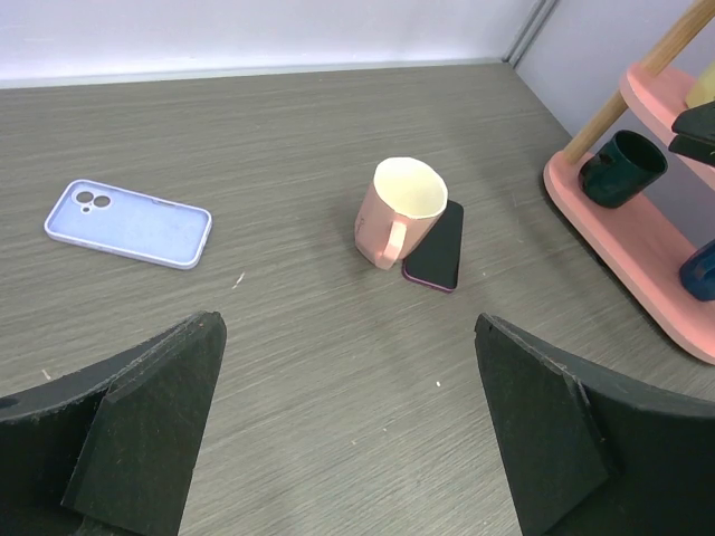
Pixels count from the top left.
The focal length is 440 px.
Q: Is it pixel (35, 232) or pixel (282, 121) that's closer to the camera?
A: pixel (35, 232)
Q: Does pixel (8, 322) fall at a range of less than 800 millimeters from the camera? Answer yes or no.
A: yes
Q: Report the depth difference of pixel (174, 134) with respect to pixel (79, 385).
A: 462 millimeters
Q: Say which is more distant from the camera: pixel (497, 286) or pixel (485, 427).
A: pixel (497, 286)
Q: how far is pixel (497, 286) from pixel (35, 232) in real life
A: 520 millimeters
